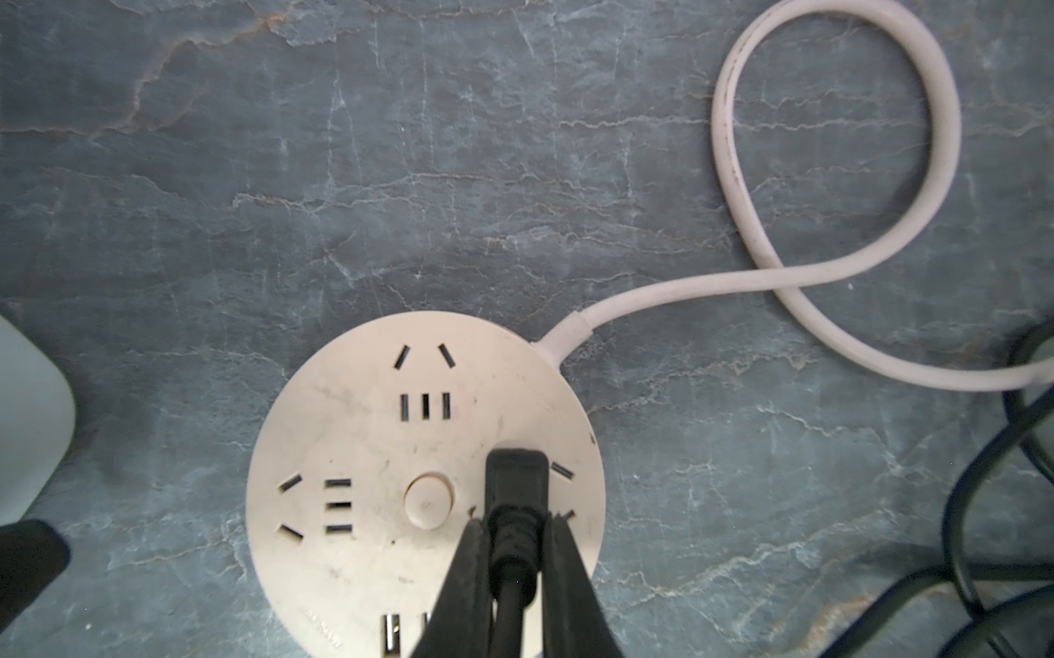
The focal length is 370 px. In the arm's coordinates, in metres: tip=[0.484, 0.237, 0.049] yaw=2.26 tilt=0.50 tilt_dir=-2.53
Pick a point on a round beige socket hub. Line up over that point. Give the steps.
Round beige socket hub: pixel (426, 389)
Where the gripper would land: (518, 537)
Error right in the picture ≈ -0.028 m
Error up in the picture ≈ 0.034 m
Picture right, in the arm's axes = (cos(yaw), sin(yaw)) = (cos(2.26), sin(2.26)) = (-0.636, 0.772)
Picture up, in the arm's axes = (-sin(yaw), cos(yaw)) = (-0.772, -0.636)
Move = error right × picture right + error up × picture up = -0.028 × (-0.636, 0.772) + 0.034 × (-0.772, -0.636) = (-0.008, -0.043) m
Goal = tip + move = (0.484, 0.237) + (-0.008, -0.043) = (0.476, 0.194) m
Distance to move = √((-0.008)² + (-0.043)²) = 0.044 m
Lined up before moving (within 0.02 m)? 0.044 ≥ 0.02, so no
